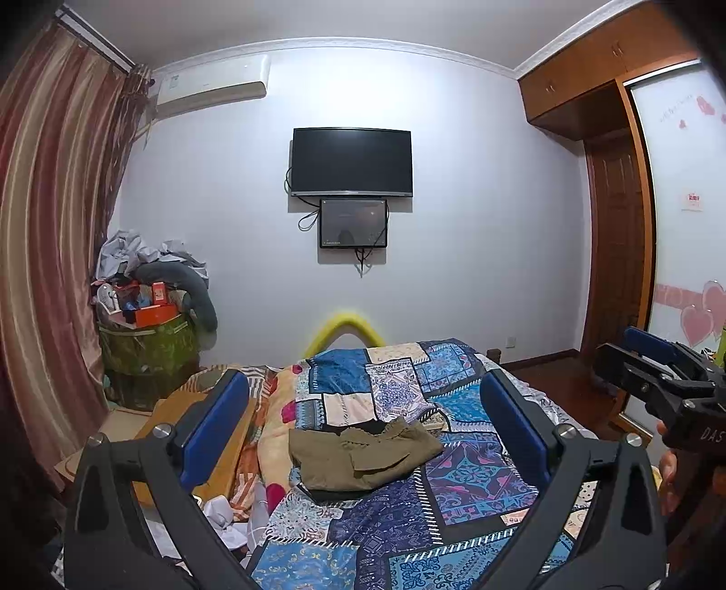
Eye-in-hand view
Along the camera's viewing axis, the spot at (161, 292) is 1.2 metres out.
Comparing the spot at (201, 335) and the spot at (546, 360), the smaller distance from the camera belongs to the spot at (201, 335).
In this image, the depth of the spot at (535, 217) is roughly 1.8 metres.
